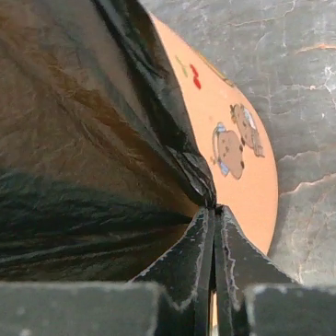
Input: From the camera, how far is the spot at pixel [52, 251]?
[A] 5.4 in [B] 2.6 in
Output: [A]
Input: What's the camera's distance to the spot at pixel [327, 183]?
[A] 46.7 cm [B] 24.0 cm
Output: [B]
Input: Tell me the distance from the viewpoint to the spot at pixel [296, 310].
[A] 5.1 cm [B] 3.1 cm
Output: [B]
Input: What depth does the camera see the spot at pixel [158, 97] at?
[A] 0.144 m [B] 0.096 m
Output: [A]
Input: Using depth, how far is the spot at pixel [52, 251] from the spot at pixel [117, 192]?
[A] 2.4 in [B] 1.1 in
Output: [B]
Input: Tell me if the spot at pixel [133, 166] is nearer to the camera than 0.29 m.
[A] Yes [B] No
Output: [A]
